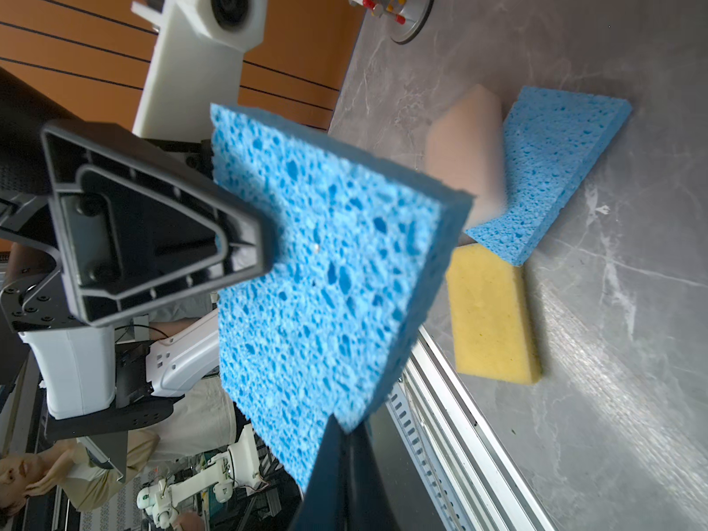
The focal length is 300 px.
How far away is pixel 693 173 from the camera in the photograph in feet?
0.600

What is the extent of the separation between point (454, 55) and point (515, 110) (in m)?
0.107

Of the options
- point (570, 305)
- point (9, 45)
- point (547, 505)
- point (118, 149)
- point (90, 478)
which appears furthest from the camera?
point (90, 478)

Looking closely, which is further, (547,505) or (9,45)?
(9,45)

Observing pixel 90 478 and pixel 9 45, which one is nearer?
pixel 9 45

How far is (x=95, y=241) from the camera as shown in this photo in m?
0.100

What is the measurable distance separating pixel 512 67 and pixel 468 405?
309 mm

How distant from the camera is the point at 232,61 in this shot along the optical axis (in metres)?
0.146

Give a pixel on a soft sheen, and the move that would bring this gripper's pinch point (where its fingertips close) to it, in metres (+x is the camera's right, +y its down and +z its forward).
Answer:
(597, 359), offset (0.184, 0.017, 0.132)

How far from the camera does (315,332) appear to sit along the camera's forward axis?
3.29 inches

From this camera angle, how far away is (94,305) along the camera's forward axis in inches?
3.99

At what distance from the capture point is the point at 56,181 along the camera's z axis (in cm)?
9.0

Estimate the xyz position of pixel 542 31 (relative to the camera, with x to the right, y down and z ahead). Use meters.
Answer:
(0.154, -0.180, 0.243)

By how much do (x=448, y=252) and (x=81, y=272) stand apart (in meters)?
0.118

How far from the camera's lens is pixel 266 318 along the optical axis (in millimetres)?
94

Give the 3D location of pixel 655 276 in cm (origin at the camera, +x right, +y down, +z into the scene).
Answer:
(19.5, 0.7, 19.9)

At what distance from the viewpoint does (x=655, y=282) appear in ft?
0.654

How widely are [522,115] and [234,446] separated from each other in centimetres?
105.6
